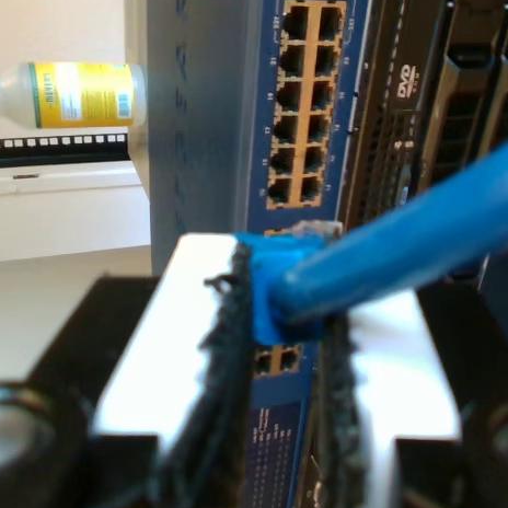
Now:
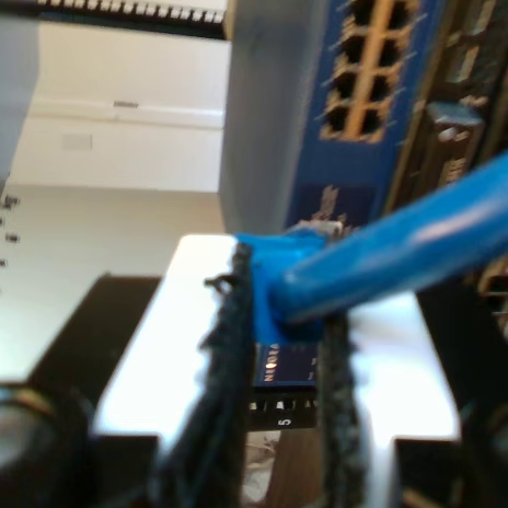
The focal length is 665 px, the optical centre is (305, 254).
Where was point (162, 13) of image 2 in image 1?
[66, 141]
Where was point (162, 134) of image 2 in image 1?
[68, 200]
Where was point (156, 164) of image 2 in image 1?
[65, 231]
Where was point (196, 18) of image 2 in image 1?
[100, 140]
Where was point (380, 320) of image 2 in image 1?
moved
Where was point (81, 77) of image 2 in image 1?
out of view
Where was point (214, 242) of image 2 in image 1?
on the gripper
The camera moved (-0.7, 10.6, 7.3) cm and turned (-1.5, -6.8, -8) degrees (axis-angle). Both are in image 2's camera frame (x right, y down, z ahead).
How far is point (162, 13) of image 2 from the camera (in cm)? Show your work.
Same point in image 1: (66, 141)
Lens distortion: small
Corrected for the turn = (66, 141) rotated by (1.5, 6.8, 8) degrees = (169, 101)
Shift in y = 101 − 13 = 88 px
Pixels from centre = 101 − 254 = -153 px
Depth = (focal length × move down − pixels from centre × move ahead) / shift = (665 × 10.6 − (-153) × 7.3) / 88 = (7049 − (-1116.9)) / 88 = 8165.9 / 88 = 92.8 cm
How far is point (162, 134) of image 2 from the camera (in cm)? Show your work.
Same point in image 1: (68, 200)
Lens distortion: small
Corrected for the turn = (68, 200) rotated by (1.5, 6.8, 8) degrees = (163, 158)
Shift in y = 158 − 134 = 24 px
Pixels from centre = 158 − 254 = -96 px
Depth = (focal length × move down − pixels from centre × move ahead) / shift = (665 × 10.6 − (-96) × 7.3) / 24 = (7049 − (-700.8)) / 24 = 7749.8 / 24 = 322.9 cm
